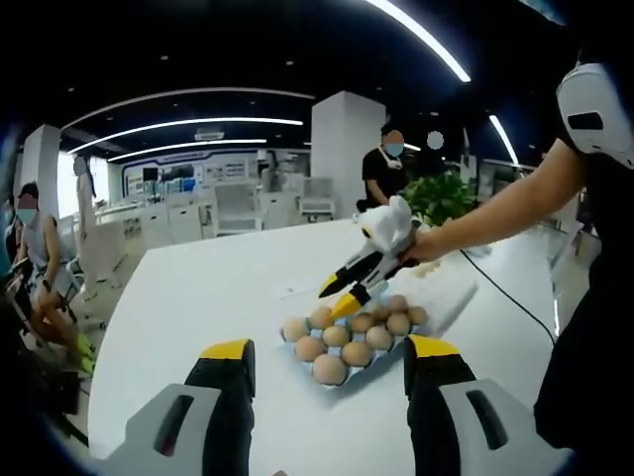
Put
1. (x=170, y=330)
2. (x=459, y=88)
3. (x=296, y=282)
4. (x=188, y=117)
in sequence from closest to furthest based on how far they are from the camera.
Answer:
(x=170, y=330) < (x=296, y=282) < (x=459, y=88) < (x=188, y=117)

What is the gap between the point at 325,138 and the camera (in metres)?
3.566

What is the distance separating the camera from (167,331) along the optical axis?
31.0cm

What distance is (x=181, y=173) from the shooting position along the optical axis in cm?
433.2

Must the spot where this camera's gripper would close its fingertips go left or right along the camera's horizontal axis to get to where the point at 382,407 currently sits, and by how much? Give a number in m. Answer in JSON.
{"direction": "right", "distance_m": 0.079}

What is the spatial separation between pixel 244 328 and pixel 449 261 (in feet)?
2.237

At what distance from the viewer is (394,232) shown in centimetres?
30.7

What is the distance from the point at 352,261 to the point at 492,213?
262mm

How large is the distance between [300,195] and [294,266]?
2.303 metres

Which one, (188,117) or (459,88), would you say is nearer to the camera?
(459,88)

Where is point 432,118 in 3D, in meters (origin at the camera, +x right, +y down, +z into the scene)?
(2.367, -2.707, 3.610)

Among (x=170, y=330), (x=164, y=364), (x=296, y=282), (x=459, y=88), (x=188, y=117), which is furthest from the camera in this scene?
(x=188, y=117)

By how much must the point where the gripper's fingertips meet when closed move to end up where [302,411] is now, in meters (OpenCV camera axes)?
(-0.026, 0.167, 0.081)

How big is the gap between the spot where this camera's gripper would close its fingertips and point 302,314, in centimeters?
30.8

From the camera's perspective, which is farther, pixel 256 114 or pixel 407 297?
pixel 256 114

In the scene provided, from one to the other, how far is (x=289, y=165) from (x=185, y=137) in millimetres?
3385

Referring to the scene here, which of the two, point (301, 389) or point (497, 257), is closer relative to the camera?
point (301, 389)

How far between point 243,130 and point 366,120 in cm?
375.9

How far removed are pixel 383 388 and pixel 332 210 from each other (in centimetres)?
275.5

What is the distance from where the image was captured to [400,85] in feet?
8.811

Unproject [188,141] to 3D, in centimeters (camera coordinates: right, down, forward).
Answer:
(-398.8, -293.6, 470.3)

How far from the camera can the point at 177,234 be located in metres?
2.051

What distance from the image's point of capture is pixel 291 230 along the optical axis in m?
1.072

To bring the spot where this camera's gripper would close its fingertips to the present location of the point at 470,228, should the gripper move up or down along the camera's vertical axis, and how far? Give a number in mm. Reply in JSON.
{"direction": "up", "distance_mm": 72}

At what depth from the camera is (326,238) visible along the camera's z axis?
93.4cm

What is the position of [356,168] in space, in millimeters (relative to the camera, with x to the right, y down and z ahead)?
(534, -1254, 3420)

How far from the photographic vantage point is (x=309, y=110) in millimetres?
4093
